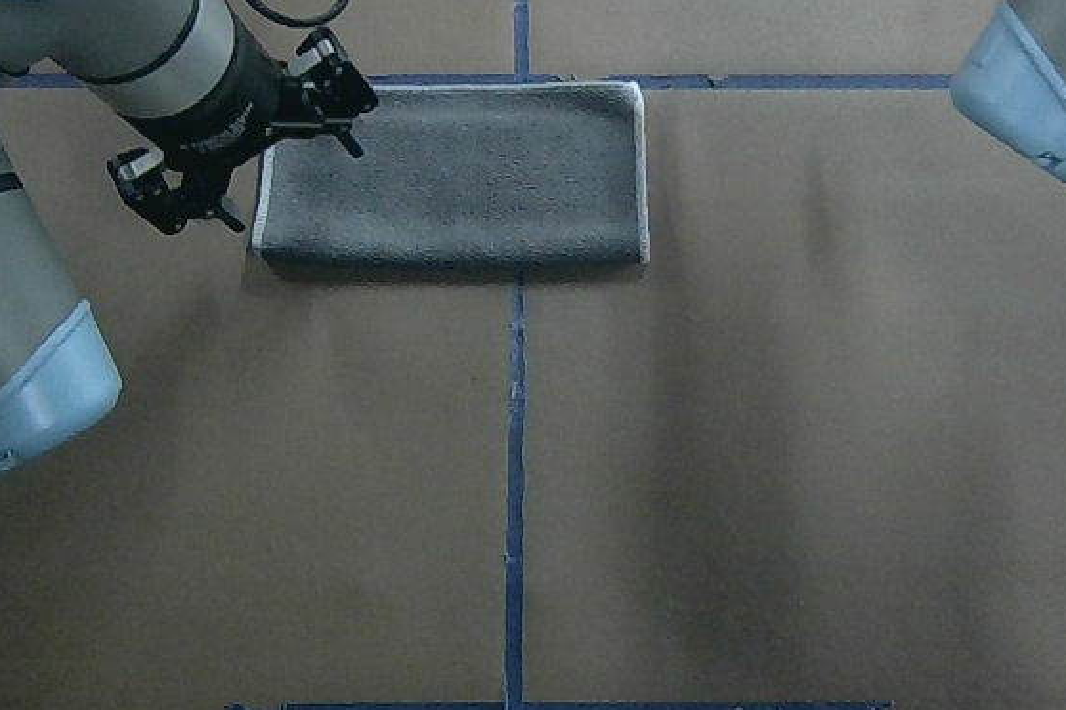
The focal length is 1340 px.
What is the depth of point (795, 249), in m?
0.86
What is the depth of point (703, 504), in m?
0.80
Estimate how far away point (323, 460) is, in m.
0.81
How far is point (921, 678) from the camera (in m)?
0.76
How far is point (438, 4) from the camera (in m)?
0.92
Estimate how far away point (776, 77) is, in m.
0.90
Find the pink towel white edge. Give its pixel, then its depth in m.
(453, 172), 0.862 m
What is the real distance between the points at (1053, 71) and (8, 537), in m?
0.63
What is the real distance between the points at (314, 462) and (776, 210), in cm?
33.2
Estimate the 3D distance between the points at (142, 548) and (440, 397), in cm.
19.6
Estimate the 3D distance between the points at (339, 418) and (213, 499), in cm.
8.7
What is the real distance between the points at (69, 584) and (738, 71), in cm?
52.8
